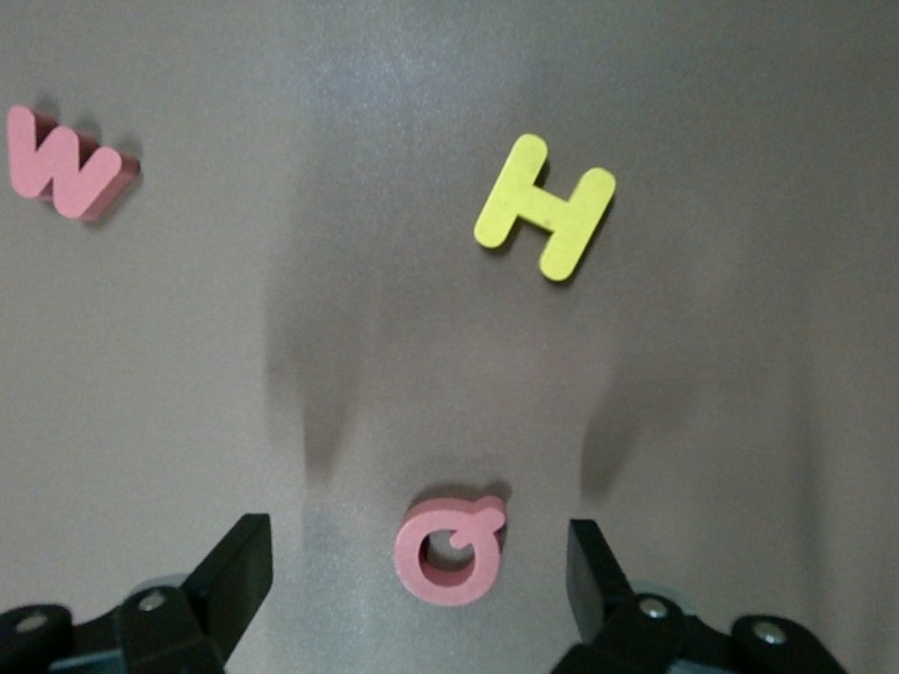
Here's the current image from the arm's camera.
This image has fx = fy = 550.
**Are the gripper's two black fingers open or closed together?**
The gripper's two black fingers are open, with a gap between them.

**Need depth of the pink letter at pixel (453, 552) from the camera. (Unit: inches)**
6.8in

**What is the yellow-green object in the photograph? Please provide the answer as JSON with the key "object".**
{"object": "letter H"}

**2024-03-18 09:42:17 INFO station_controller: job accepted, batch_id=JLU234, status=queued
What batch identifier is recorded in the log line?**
JLU234

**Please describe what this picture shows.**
The picture shows two pink letters, W and Q, and a yellow-green letter H on a plain grey surface, with the black fingers of a gripper at the lower edge.

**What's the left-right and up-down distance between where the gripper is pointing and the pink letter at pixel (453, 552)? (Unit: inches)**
right by 0.4in, down by 0.2in

